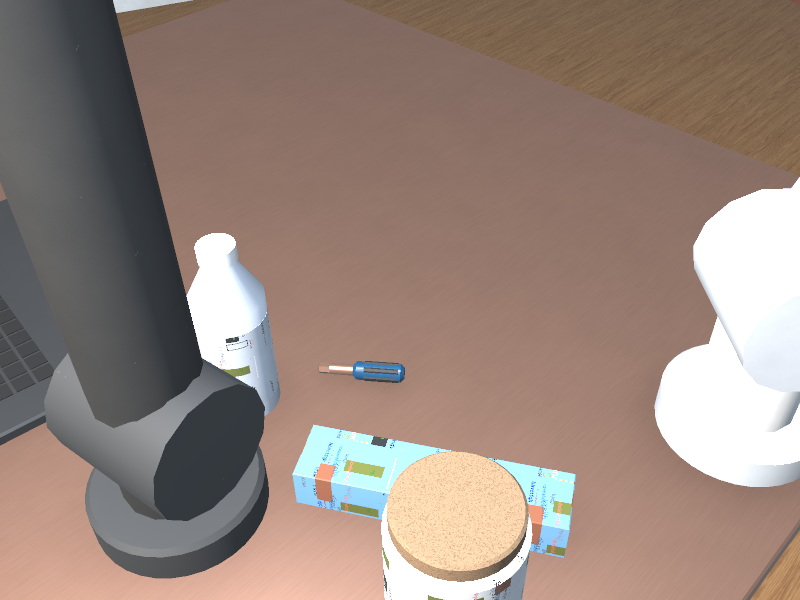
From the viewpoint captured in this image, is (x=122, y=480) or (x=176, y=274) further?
(x=122, y=480)

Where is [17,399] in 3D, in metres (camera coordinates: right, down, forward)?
(-0.324, 0.084, 0.712)

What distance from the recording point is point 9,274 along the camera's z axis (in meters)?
0.839

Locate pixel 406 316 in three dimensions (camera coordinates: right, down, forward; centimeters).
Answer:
(0.6, 1.6, 80.2)

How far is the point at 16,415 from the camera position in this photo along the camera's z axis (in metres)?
0.699

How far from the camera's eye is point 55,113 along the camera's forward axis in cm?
38.5

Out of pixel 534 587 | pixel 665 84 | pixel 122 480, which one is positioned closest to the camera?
pixel 122 480

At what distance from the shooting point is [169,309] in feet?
1.612

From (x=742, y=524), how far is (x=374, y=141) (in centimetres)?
62.7

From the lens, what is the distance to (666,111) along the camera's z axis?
2426 millimetres

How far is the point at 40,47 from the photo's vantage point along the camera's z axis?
36.4 centimetres

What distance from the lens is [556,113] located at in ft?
3.588

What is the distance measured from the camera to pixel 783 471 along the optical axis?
633mm

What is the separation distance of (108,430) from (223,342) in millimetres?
131

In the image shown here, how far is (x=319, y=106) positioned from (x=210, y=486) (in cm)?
67.0

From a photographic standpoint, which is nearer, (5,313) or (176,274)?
(176,274)

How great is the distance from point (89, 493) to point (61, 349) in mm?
192
